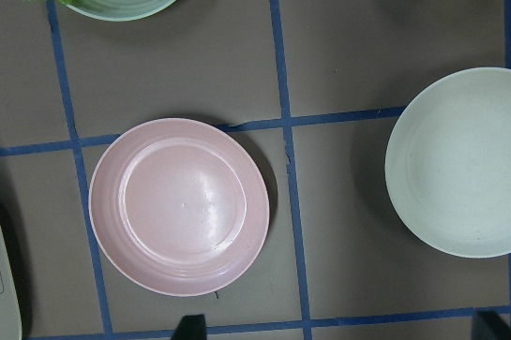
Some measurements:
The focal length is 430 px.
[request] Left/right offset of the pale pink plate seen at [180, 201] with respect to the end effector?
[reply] I'd say 6.1 in left.
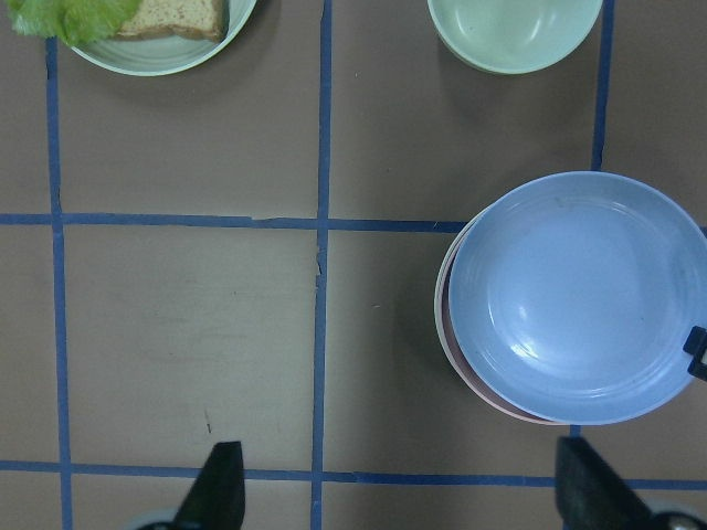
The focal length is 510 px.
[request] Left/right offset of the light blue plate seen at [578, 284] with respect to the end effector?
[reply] I'd say 7.0 in right.
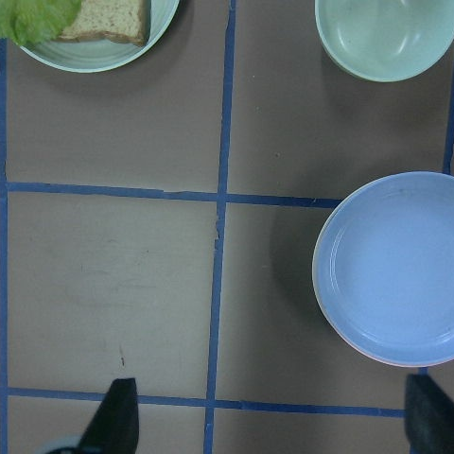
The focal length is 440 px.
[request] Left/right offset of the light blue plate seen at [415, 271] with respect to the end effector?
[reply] I'd say 7.4 in right.
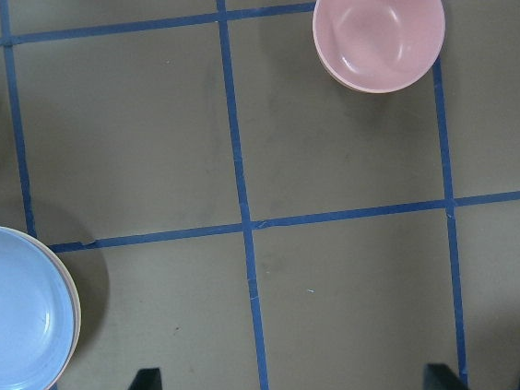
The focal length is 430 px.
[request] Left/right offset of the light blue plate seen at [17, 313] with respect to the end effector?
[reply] I'd say 11.4 in left.
